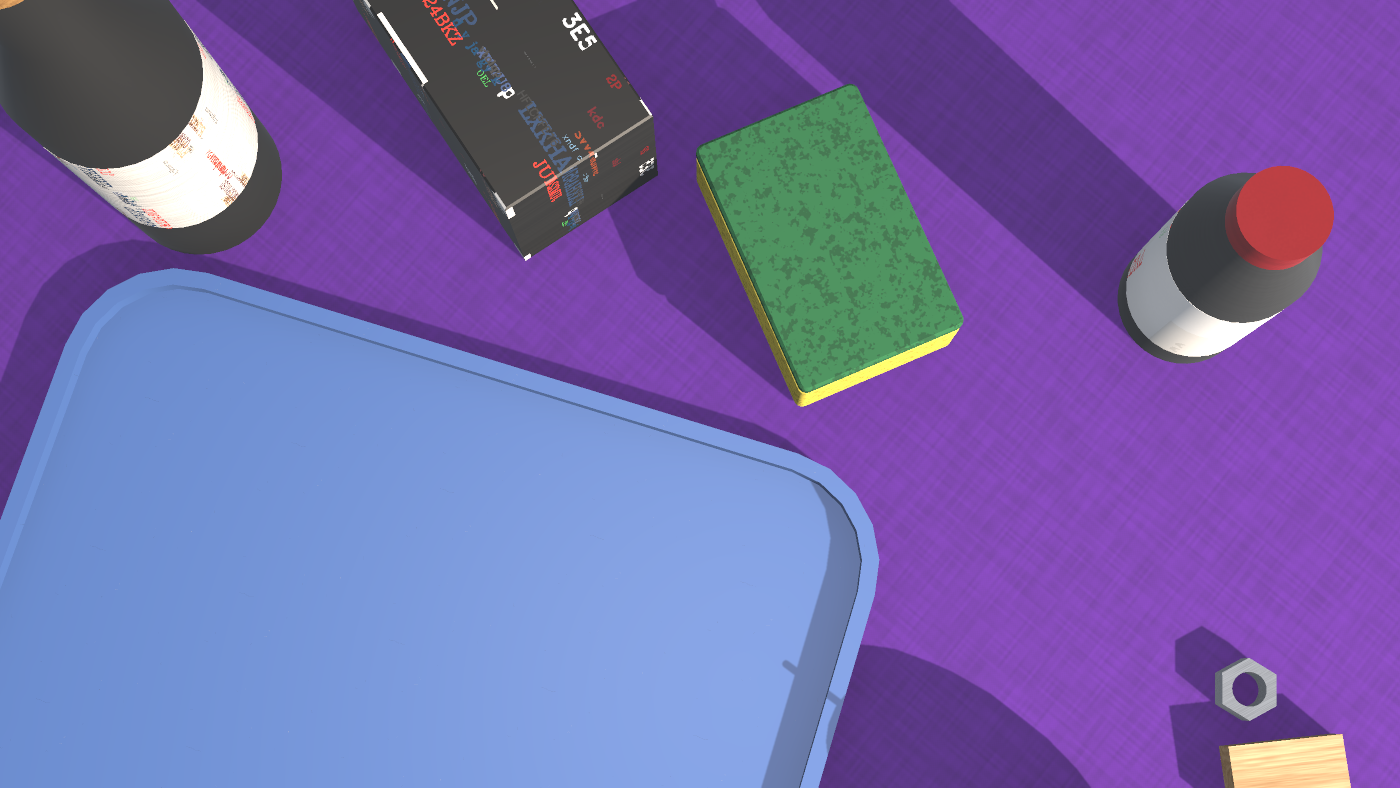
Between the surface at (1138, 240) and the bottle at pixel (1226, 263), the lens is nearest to the bottle at pixel (1226, 263).
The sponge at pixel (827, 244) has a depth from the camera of 0.674 m.
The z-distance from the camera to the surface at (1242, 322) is 0.630 m.
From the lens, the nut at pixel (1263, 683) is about 0.679 m away.
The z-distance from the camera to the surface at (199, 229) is 0.681 m.
